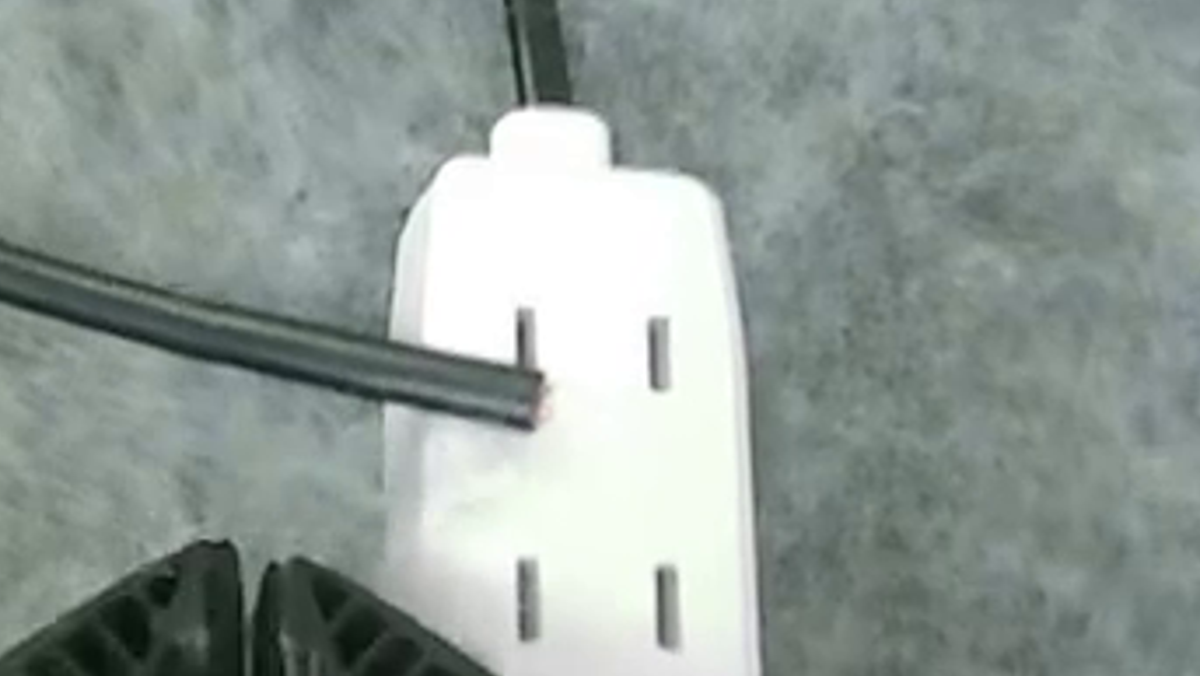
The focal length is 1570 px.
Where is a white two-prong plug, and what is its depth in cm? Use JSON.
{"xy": [582, 551], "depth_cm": 13.2}
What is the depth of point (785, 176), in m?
0.163
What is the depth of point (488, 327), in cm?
13.6
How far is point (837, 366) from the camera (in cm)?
16.1
